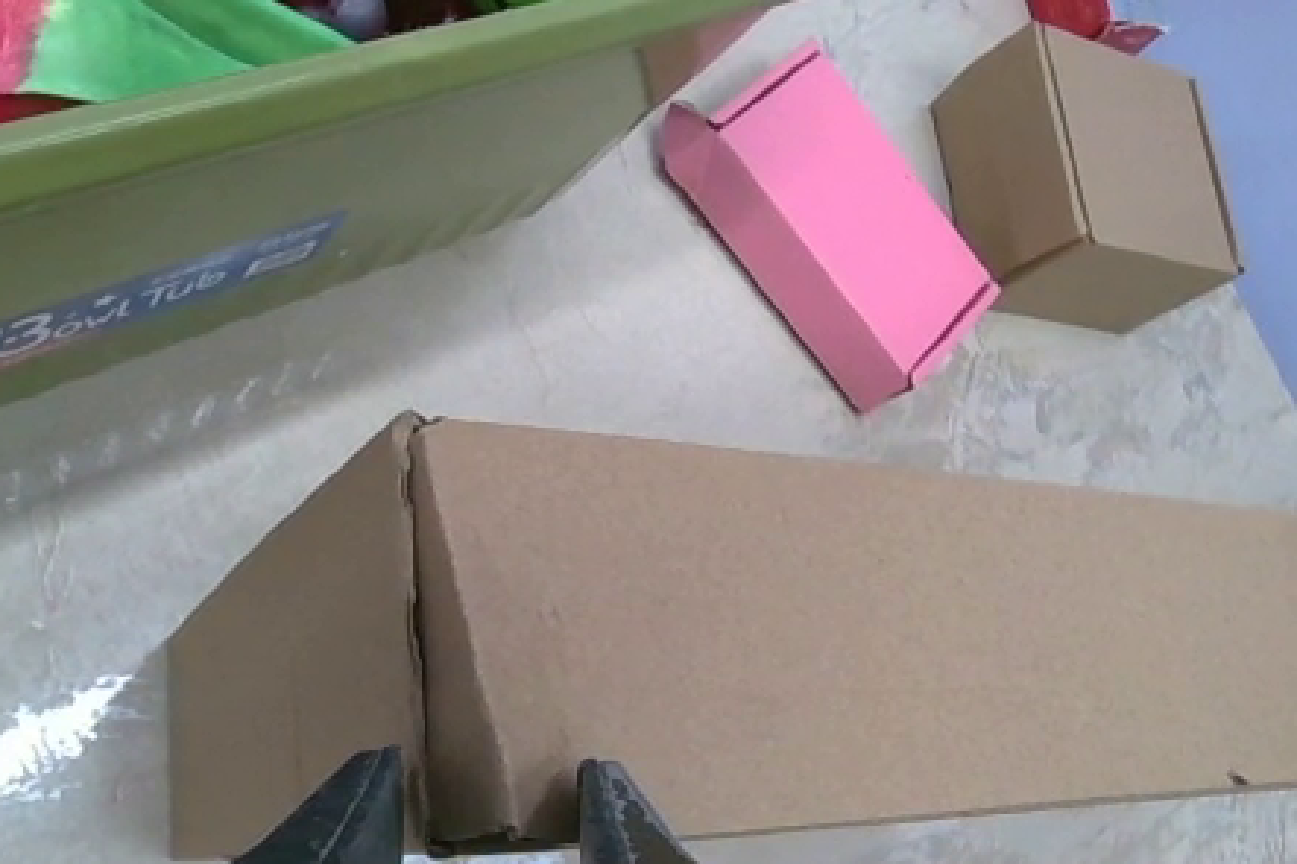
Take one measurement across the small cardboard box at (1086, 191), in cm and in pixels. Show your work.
Physical size ≈ 14.5 cm
Edge pixels: (1044, 26), (1122, 330)
Size in the image = sqrt((1122 - 1044)^2 + (330 - 26)^2) = 314 px
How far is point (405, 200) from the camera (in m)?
0.281
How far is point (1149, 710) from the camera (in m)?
0.208
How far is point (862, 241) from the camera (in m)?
0.444
